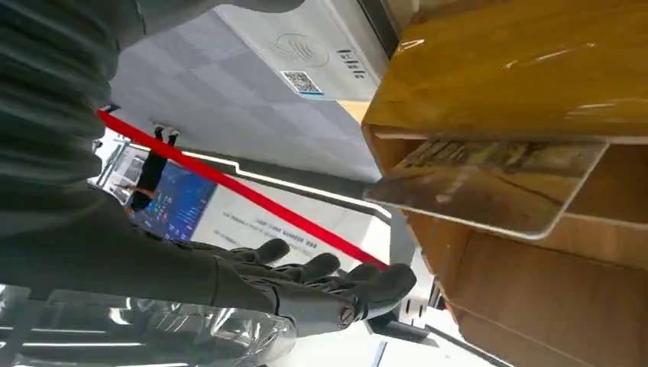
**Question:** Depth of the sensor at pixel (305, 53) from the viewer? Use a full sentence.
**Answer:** Relative to the camera, the sensor at pixel (305, 53) sits at a depth of 18.6 cm.

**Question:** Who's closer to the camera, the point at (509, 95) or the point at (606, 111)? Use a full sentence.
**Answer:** Between the point at (509, 95) and the point at (606, 111), the one closer to the camera is the point at (606, 111).

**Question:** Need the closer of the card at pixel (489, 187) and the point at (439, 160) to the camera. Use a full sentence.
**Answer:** Between the card at pixel (489, 187) and the point at (439, 160), the one more in the foreground is the card at pixel (489, 187).

